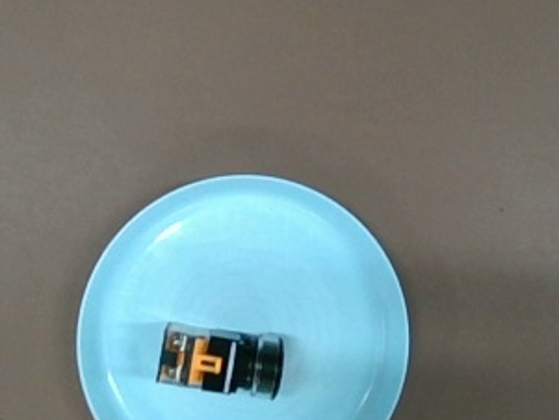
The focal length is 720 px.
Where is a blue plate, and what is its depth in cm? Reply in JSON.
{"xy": [244, 253], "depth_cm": 42.0}
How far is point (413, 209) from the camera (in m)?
0.432
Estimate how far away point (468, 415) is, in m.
0.429
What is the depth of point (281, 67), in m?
0.432
